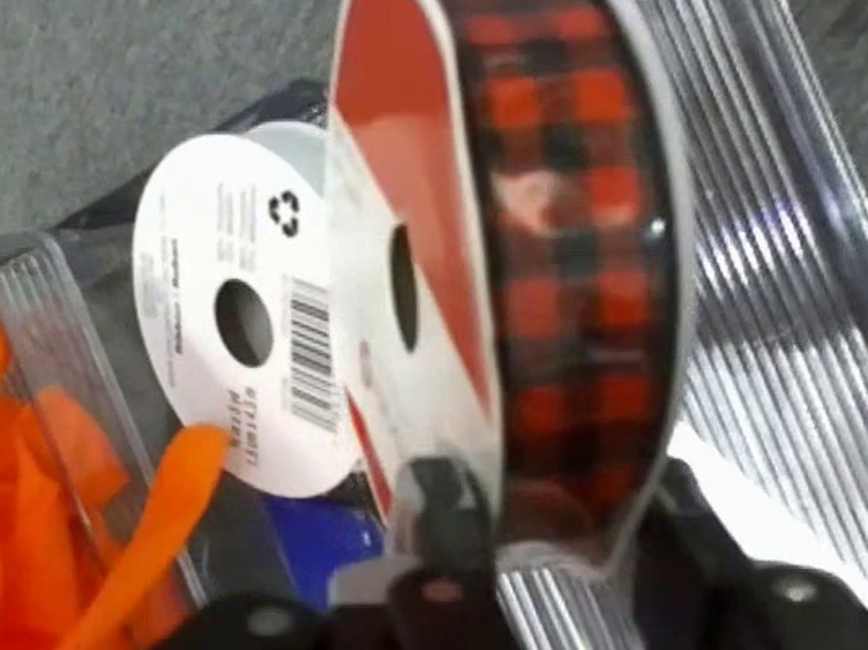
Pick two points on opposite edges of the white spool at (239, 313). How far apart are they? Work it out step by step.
Real span ≈ 7.9 cm
Opposite edges: (219, 134), (259, 488)
Span in pixels = √((259 - 219)² + (488 - 134)²) = 356 px
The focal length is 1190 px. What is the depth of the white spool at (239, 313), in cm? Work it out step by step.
Distance = focal length · real span / span in pixels = 1190 · 7.9 / 356 = 26.4 cm
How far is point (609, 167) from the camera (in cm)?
13.8
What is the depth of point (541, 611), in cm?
29.4
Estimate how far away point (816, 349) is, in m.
0.27
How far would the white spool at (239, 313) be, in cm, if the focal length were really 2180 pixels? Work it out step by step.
Distance = focal length · real span / span in pixels = 2180 · 7.9 / 356 = 48.4 cm
